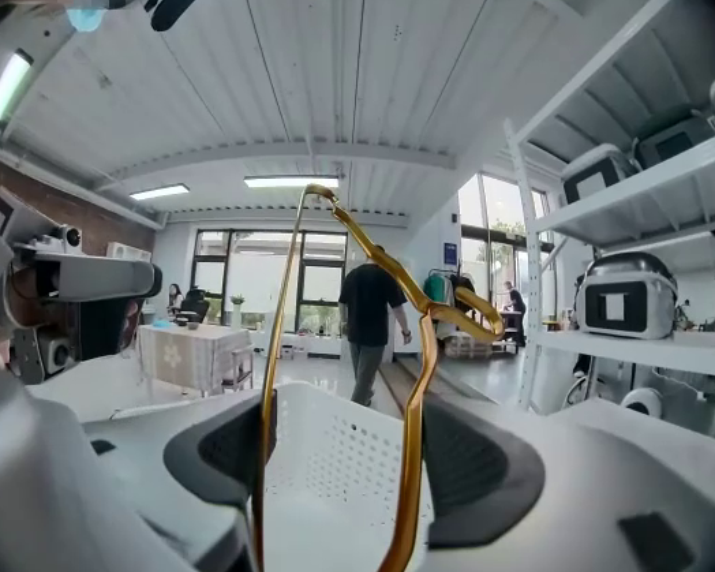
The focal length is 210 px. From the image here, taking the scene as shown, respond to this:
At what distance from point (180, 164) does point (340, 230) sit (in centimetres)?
286.6

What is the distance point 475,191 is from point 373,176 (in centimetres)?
287.9

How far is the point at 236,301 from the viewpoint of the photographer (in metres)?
1.716

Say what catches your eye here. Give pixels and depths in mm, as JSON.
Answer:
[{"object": "basket", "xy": [326, 467], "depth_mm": 244}]

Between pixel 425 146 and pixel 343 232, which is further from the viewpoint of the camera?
pixel 343 232

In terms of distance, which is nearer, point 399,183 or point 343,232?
point 399,183

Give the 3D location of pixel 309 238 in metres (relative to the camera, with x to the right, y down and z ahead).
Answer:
(-0.976, -0.970, 4.050)

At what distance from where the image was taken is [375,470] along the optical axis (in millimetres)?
203

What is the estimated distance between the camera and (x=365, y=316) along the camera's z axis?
5.094 feet

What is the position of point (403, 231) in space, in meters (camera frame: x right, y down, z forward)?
(0.863, -1.030, 3.788)

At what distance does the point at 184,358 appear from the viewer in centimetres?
118.1

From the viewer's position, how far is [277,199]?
3.390 metres

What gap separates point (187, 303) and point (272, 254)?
2.017m

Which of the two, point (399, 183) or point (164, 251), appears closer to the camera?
point (399, 183)

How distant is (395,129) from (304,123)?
89.6cm

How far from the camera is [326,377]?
2791 mm

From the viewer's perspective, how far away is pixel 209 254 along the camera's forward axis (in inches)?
153.75

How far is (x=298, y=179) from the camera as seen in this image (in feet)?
7.019
